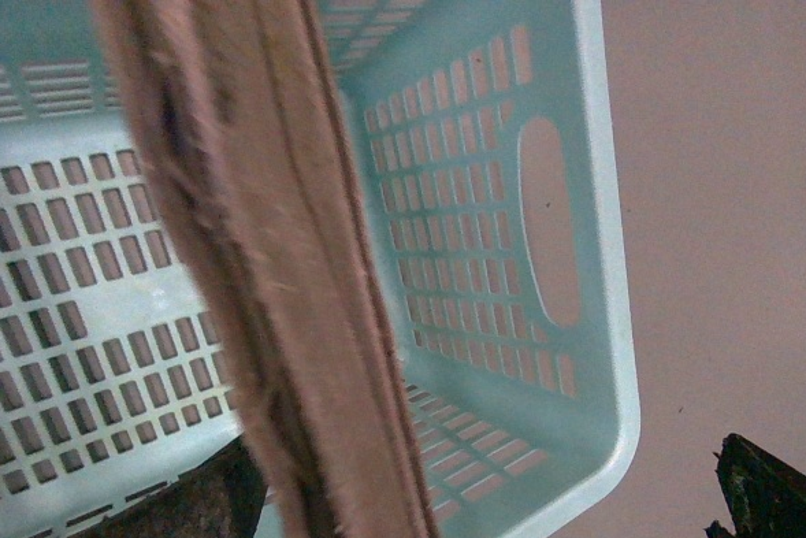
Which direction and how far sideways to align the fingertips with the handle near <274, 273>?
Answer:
2.8 cm to the left.
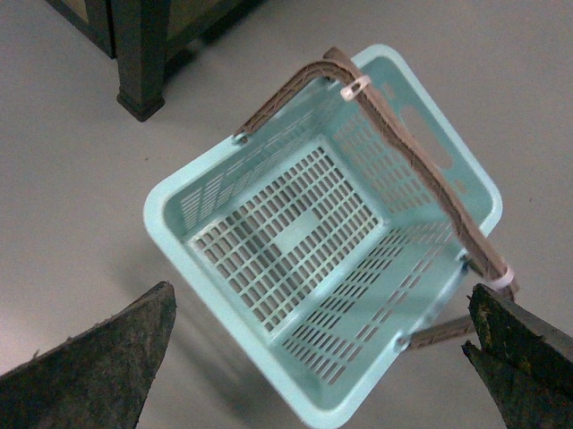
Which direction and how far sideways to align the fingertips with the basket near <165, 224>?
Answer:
11.4 cm to the left.
